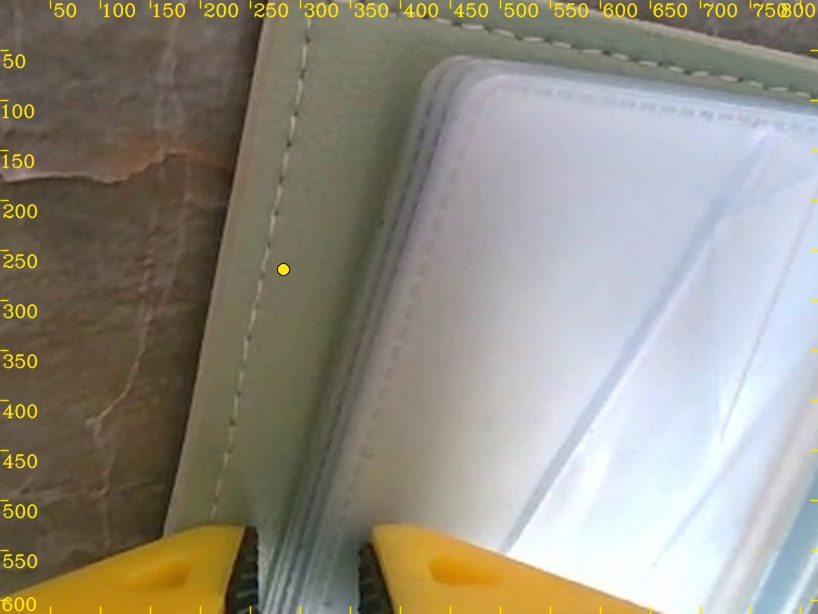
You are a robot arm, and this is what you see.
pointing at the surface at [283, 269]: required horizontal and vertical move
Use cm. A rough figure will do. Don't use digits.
Left: zero centimetres, up: three centimetres
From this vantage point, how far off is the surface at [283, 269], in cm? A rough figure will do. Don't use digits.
Nine centimetres
